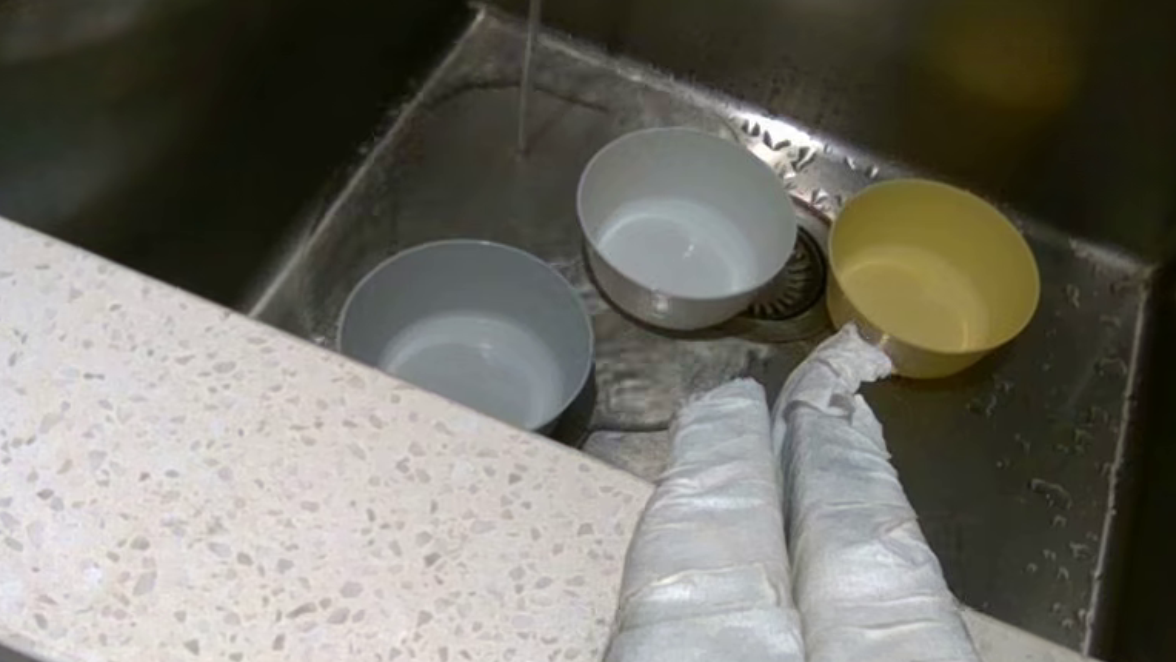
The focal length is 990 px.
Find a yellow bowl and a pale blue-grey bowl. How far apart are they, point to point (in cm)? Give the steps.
Yellow bowl: at (932, 277), depth: about 57.8 cm
Pale blue-grey bowl: at (468, 327), depth: about 52.9 cm
Gap in the image plane: about 26.2 cm
Depth gap = 57.8 - 52.9 = 4.9 cm
Distance = sqrt(gap in the image plane^2 + depth gap^2) = sqrt(26.2^2 + 4.9^2) = 26.7 cm
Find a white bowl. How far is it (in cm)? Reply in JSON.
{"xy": [685, 224], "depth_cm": 57.8}
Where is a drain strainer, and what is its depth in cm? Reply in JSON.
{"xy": [795, 277], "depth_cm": 58.8}
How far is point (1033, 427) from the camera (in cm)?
55.4
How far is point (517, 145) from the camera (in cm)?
60.5
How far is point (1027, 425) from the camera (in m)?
0.555
